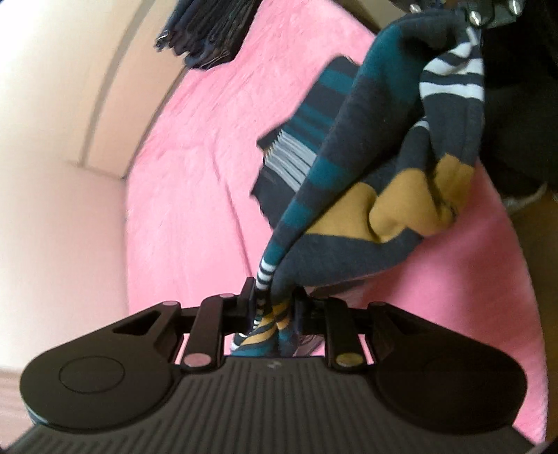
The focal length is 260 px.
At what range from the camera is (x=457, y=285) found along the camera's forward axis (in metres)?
0.256

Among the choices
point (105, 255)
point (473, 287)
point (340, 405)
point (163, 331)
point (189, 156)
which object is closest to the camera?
point (340, 405)

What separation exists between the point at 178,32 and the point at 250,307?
32.13 inches

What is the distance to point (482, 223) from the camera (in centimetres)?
23.8

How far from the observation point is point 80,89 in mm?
830

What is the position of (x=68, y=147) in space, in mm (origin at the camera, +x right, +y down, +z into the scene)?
(-1216, -488, 1108)

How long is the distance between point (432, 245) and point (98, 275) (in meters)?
1.386

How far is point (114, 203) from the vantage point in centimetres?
131.2

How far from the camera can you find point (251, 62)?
625 millimetres

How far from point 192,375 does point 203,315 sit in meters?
0.034

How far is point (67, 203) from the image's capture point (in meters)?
1.055

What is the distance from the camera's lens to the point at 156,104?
1.063 m

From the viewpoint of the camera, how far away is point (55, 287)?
88.4 centimetres

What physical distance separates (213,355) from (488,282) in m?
0.313

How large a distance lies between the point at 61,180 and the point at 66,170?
0.245 ft

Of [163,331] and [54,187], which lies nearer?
[163,331]

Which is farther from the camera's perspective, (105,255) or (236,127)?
(105,255)

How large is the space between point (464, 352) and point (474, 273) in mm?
259

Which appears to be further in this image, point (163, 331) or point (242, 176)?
point (242, 176)

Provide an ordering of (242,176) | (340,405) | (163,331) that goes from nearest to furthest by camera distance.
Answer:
1. (340,405)
2. (163,331)
3. (242,176)

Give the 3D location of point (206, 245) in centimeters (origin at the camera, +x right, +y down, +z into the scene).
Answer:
(-18.6, 3.8, 67.7)

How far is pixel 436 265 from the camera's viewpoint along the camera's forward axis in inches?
10.94

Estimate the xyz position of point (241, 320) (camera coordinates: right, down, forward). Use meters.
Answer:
(-0.014, 0.036, 0.101)
